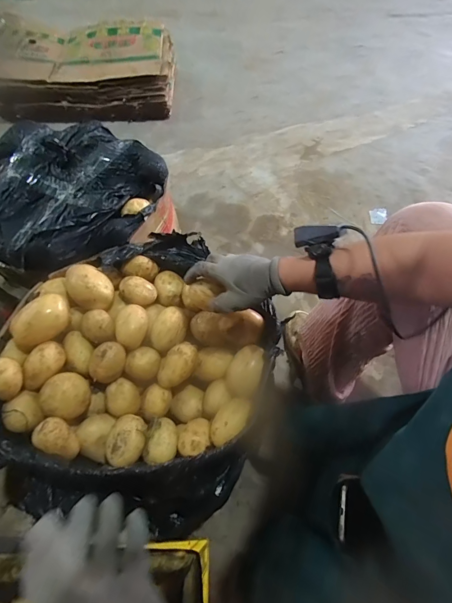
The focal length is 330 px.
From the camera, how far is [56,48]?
1442 millimetres

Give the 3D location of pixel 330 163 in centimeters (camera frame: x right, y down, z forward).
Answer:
(41.3, -54.3, 125.1)

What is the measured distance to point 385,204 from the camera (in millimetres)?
1142

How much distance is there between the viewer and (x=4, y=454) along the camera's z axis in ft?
1.690

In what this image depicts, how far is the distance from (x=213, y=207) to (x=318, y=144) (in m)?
0.543

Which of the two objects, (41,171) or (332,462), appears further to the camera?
(41,171)

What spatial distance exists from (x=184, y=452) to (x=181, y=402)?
0.095 m

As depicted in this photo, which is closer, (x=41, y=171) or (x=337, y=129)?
(x=41, y=171)

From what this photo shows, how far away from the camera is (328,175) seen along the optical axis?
3.988 feet

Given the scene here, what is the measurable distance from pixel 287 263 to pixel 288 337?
0.404 m

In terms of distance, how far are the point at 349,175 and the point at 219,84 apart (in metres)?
0.838

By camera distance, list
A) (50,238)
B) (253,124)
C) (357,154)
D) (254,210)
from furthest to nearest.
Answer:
(253,124) > (357,154) > (254,210) > (50,238)

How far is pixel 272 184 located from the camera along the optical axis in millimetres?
1192

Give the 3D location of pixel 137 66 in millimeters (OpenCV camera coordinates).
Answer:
(-359, -964, 1349)

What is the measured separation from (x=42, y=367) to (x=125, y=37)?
1.550m

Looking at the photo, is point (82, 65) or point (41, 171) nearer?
point (41, 171)

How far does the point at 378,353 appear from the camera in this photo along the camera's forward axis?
2.069ft

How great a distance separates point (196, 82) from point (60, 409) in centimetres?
162.2

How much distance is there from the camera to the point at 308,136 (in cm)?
134.4

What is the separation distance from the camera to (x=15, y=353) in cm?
60.3

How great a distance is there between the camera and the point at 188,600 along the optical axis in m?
0.468

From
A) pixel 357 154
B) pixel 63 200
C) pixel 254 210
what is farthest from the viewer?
pixel 357 154

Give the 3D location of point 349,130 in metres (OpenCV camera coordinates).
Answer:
(0.542, -0.748, 1.375)
